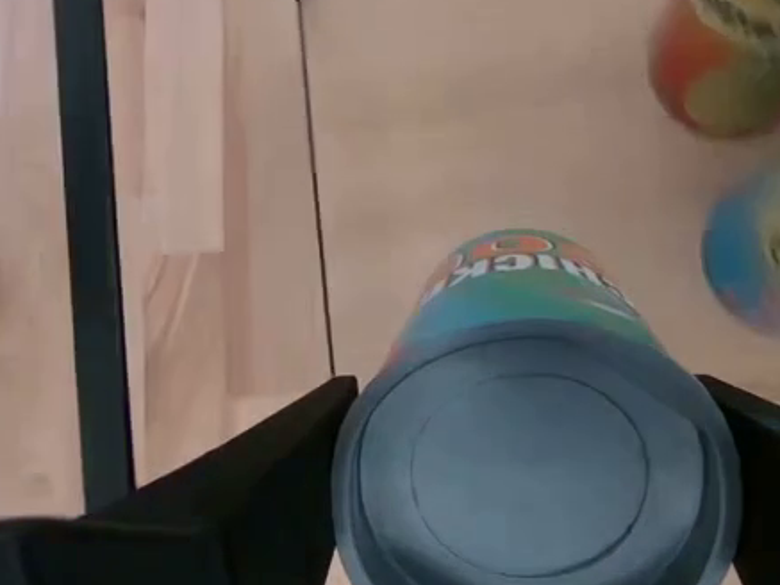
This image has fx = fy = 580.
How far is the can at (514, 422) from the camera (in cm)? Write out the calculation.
Physical size ≈ 5.5 cm
Opposite edges: (345, 422), (723, 422)
Apparent size = 723 - 345 = 378 px
Distance from the camera = focal length × physical size / apparent size = 580 × 5.5 / 378 = 8.4 cm
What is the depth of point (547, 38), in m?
0.251
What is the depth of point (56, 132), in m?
0.323
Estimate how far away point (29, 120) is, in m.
0.326
